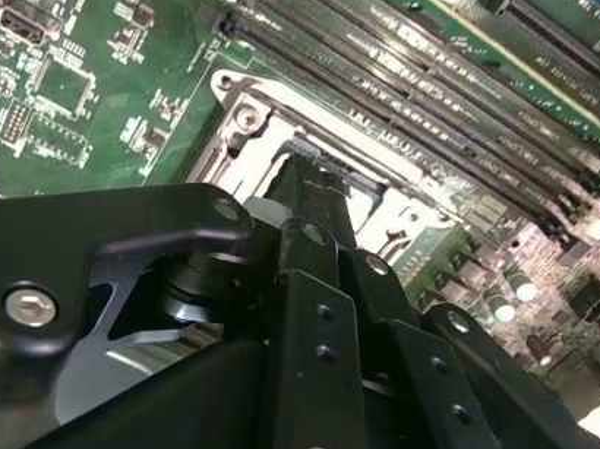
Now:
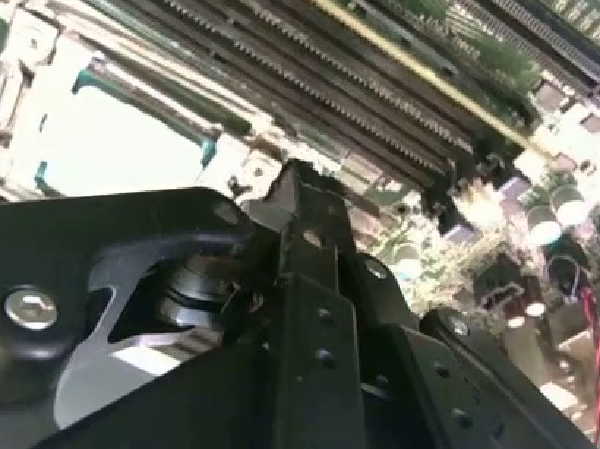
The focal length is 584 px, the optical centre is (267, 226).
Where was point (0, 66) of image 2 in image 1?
[212, 141]
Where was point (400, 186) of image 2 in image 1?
[516, 224]
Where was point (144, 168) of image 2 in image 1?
hidden
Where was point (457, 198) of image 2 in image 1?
[576, 221]
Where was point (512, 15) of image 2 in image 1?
out of view
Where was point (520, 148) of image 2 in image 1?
out of view
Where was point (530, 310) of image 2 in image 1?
out of view
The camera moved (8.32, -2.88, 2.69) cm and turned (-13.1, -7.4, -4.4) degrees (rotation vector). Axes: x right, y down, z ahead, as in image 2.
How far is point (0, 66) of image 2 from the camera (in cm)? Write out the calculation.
In image 1: (212, 141)
Lens distortion: small
Corrected for the turn = (212, 141) rotated by (13.1, 7.4, 4.4) degrees = (299, -4)
Shift in x = 299 − 0 = 299 px
Pixels from centre = 299 − 267 = 32 px
Depth = (focal length × move right − pixels from centre × move ahead) / shift = (584 × 8.32 − 32 × 2.69) / 299 = (4858.88 − 86.08) / 299 = 4772.8 / 299 = 16.0 cm
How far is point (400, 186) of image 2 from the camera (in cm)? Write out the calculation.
In image 1: (516, 224)
Lens distortion: small
Corrected for the turn = (516, 224) rotated by (13.1, 7.4, 4.4) degrees = (623, 107)
Shift in x = 623 − 400 = 223 px
Pixels from centre = 623 − 267 = 356 px
Depth = (focal length × move right − pixels from centre × move ahead) / shift = (584 × 8.32 − 356 × 2.69) / 223 = (4858.88 − 957.64) / 223 = 3901.24 / 223 = 17.5 cm
